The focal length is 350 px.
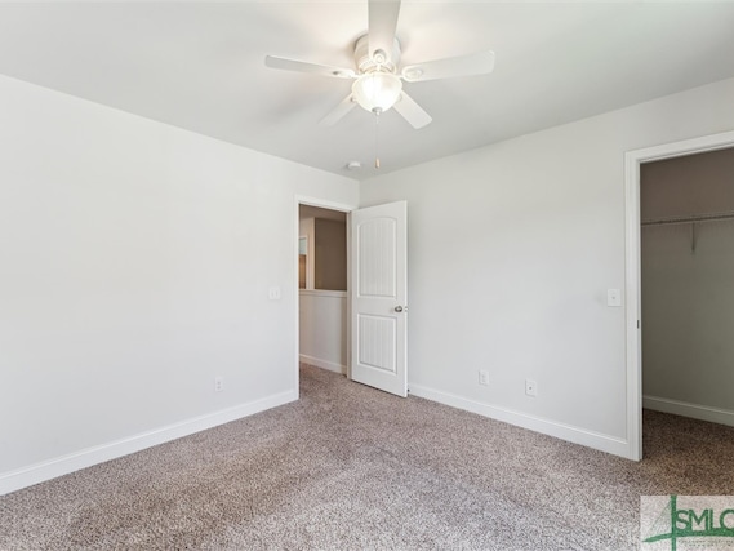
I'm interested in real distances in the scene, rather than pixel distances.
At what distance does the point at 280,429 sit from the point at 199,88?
2452 mm

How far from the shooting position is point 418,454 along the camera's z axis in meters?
2.34

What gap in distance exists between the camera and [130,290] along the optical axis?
2363 mm

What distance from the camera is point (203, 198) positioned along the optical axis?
2.74 m

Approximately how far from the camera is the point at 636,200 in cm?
232

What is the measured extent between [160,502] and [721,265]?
4.39 m

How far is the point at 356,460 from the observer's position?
2260mm

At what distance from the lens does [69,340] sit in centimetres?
212

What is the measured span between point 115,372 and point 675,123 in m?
3.96

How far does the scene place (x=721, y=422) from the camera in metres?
2.90

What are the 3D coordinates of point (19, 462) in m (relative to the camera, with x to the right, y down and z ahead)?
(-1.98, 1.07, 1.94)

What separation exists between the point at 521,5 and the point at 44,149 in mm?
2668

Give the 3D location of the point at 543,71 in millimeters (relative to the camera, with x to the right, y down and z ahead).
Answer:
(966, -1116, 1923)

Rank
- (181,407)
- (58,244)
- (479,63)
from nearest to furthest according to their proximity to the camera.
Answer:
1. (479,63)
2. (58,244)
3. (181,407)

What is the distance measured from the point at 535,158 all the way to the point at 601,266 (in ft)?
3.16

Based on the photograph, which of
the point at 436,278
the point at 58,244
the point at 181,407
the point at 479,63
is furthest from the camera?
the point at 436,278

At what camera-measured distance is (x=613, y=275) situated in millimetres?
2396

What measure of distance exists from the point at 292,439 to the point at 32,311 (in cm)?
181

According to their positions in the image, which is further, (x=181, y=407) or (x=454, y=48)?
(x=181, y=407)

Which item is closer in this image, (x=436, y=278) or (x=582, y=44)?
(x=582, y=44)

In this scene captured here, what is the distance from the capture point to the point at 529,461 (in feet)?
7.46

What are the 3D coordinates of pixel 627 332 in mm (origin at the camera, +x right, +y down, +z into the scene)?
(1720, 376, 2333)

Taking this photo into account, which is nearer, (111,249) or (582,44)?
(582,44)
